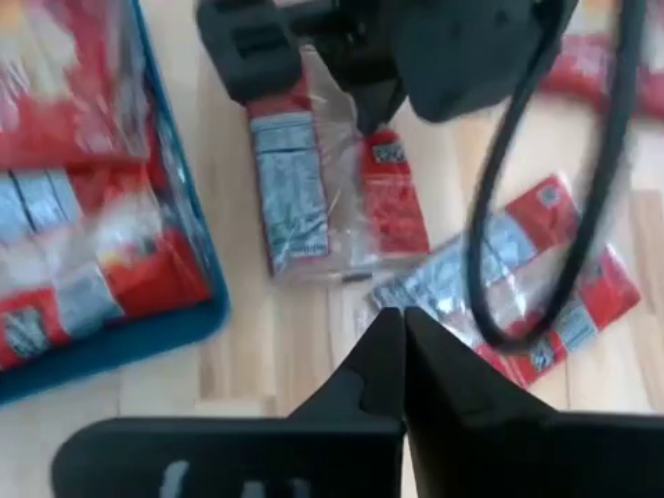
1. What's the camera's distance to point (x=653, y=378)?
about 0.287 m
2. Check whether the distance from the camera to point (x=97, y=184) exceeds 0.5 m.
nope
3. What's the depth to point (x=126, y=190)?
about 0.239 m
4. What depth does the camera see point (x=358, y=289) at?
about 0.284 m
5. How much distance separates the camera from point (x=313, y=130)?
about 0.298 m
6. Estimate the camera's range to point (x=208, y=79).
about 0.308 m
